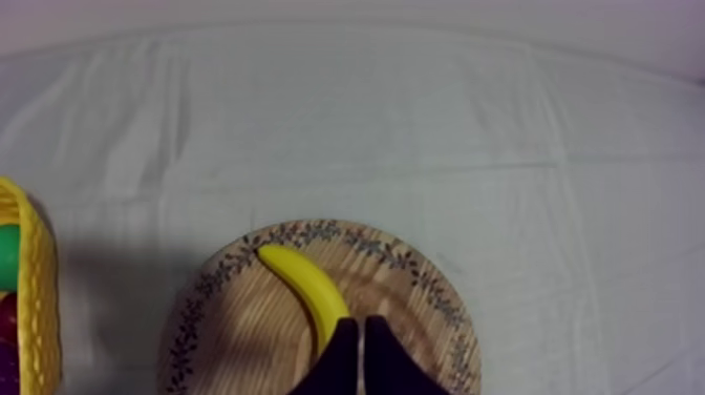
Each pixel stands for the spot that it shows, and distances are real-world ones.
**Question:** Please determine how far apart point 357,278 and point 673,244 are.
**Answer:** Around 549 millimeters.

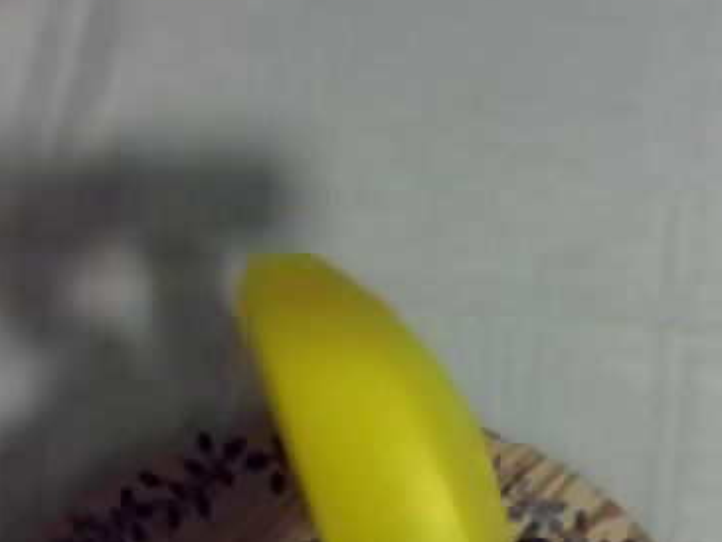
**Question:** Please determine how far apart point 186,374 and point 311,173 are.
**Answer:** Around 96 millimeters.

